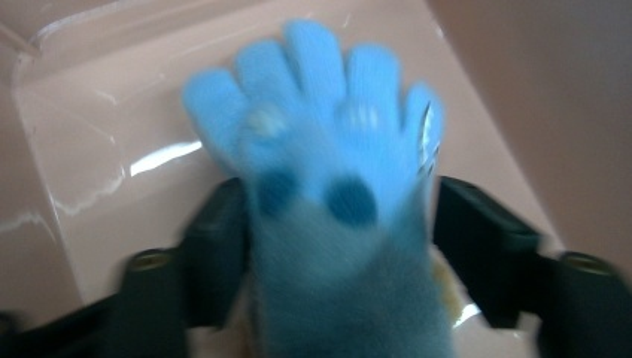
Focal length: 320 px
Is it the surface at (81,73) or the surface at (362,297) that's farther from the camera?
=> surface at (81,73)
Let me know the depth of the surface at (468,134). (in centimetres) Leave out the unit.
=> 17.4
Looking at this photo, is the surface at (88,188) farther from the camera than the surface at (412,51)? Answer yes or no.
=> No
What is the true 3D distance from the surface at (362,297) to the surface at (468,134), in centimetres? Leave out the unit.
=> 12.3
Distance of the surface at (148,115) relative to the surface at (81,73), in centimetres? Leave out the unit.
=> 3.8
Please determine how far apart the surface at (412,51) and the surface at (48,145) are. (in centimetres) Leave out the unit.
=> 18.6
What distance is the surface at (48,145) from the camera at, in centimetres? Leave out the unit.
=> 14.7
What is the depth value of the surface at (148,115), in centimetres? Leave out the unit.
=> 15.4
